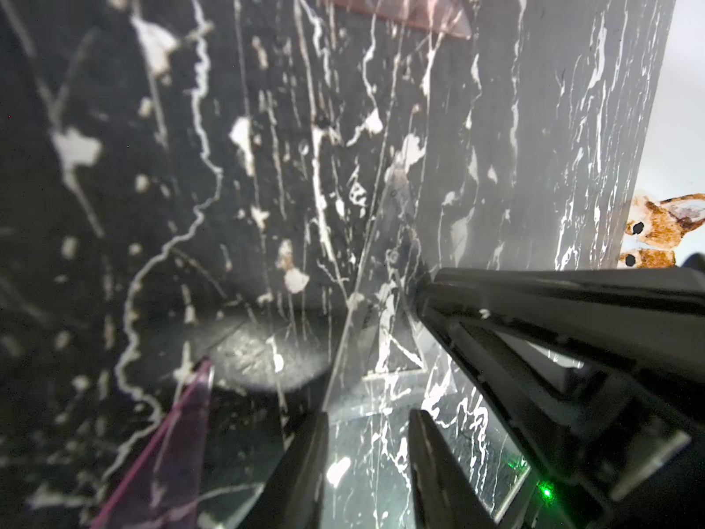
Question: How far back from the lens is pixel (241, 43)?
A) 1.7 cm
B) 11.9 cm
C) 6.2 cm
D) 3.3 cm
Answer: C)

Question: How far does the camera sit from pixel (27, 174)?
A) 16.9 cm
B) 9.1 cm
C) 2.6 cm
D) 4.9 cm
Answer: D)

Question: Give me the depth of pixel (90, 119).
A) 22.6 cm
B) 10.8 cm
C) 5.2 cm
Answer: C)

